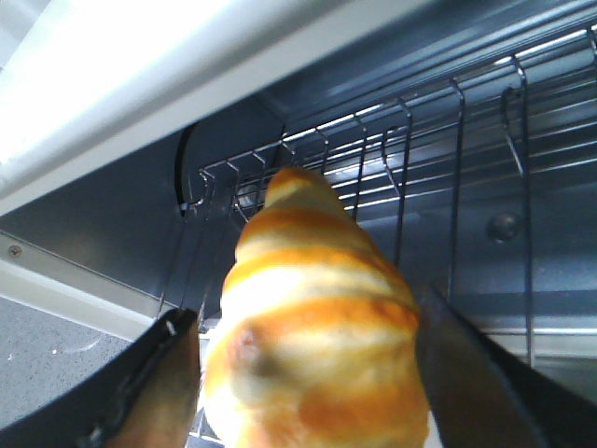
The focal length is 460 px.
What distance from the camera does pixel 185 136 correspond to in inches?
12.65

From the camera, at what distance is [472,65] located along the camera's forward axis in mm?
277

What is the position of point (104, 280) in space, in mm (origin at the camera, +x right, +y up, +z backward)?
(-104, -36, -251)

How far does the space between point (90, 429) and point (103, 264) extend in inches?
7.85

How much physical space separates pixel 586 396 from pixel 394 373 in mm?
73

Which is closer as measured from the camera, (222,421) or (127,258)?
(222,421)

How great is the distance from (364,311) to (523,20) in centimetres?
21.3

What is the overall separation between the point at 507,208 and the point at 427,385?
0.138 meters

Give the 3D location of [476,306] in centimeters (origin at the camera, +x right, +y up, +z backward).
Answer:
(7.6, -4.0, -19.6)

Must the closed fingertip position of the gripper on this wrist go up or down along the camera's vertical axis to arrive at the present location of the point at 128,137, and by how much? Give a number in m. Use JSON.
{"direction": "up", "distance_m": 0.049}

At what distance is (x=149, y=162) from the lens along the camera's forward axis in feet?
0.957

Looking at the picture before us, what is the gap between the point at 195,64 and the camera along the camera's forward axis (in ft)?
0.253

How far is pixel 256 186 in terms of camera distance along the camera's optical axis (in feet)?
1.038

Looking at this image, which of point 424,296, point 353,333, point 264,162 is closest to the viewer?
point 353,333

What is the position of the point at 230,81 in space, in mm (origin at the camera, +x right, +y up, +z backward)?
(-11, 23, -79)

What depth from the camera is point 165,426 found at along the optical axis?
0.093 meters

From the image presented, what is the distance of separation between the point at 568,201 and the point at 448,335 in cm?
13.8

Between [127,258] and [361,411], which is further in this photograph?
[127,258]

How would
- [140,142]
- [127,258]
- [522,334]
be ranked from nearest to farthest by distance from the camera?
[140,142]
[522,334]
[127,258]

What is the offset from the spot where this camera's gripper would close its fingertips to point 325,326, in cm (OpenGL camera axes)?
(0.5, 0.0, -1.2)

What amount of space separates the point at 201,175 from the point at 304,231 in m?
0.158

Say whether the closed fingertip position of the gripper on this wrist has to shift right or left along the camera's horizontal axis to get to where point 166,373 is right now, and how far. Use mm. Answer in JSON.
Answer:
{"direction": "left", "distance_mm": 29}

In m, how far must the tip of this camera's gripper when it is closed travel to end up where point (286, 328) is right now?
0.017

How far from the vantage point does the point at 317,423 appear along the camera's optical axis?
0.123 metres

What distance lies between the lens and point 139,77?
0.275 ft

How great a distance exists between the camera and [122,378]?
8.1 centimetres

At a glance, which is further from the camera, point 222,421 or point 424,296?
point 424,296
